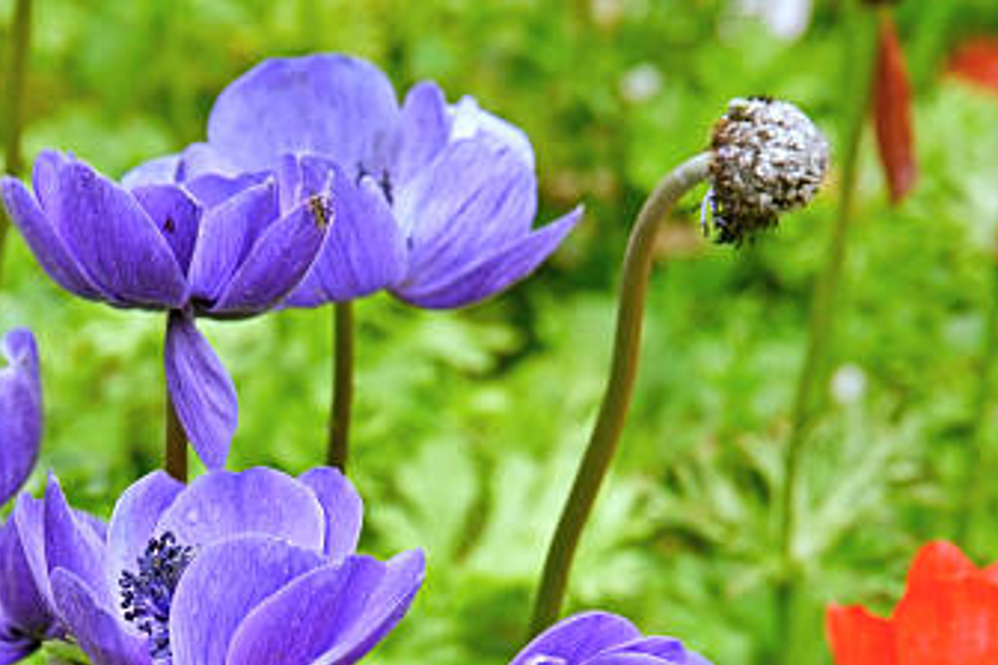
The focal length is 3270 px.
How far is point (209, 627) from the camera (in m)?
0.513
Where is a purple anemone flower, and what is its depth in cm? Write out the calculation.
Location: (381, 179)
Edges: (215, 108), (548, 250)
Size in the image = √((548 - 215)² + (250 - 108)²) = 362 px
True size ≈ 6.6 cm
Distance = focal length × true size / size in the image = 3270 × 6.6 / 362 = 59.6 cm
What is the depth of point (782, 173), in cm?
51.9
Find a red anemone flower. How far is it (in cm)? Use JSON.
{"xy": [972, 660], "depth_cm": 60.6}
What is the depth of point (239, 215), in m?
0.533
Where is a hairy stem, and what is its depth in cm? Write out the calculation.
Location: (613, 393)
Edges: (536, 630), (684, 161)
Size in the image = √((684 - 536)² + (630 - 161)²) = 492 px
True size ≈ 8.5 cm
Distance = focal length × true size / size in the image = 3270 × 8.5 / 492 = 56.5 cm
